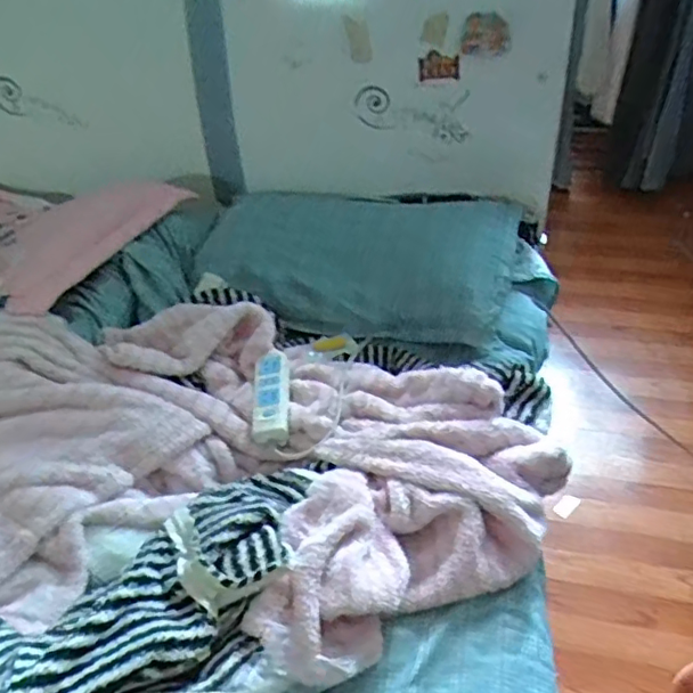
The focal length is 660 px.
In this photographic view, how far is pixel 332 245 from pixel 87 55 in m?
0.712

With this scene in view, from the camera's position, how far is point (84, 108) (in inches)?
58.03

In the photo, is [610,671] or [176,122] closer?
[610,671]

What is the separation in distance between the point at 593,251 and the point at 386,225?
112.9 centimetres

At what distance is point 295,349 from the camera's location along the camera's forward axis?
111.5 centimetres

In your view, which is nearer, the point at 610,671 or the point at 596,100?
the point at 610,671

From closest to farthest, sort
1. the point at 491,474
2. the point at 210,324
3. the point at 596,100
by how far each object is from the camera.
the point at 491,474, the point at 210,324, the point at 596,100

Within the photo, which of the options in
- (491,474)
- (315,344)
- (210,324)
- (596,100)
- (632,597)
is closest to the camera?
(491,474)

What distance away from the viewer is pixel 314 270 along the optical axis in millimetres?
1188

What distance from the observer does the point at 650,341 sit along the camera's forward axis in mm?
1797

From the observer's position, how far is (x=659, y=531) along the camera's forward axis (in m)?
1.461

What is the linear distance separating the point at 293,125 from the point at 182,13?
12.09 inches

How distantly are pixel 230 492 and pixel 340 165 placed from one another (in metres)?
0.884

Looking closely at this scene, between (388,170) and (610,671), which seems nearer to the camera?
(610,671)

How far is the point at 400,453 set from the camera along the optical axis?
35.34 inches

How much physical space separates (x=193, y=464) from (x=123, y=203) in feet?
1.969

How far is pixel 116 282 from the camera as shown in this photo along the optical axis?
119.8 centimetres

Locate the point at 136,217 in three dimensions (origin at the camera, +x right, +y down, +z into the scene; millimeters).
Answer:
(-409, -252, 1283)

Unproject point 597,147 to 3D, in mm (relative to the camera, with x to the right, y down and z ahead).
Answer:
(851, -673, 2231)

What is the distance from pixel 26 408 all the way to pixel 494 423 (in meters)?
0.653

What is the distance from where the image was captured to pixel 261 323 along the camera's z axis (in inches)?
42.80

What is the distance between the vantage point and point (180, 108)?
4.625ft

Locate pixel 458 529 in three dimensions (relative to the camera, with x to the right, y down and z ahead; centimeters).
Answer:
(14.2, 23.1, 83.2)
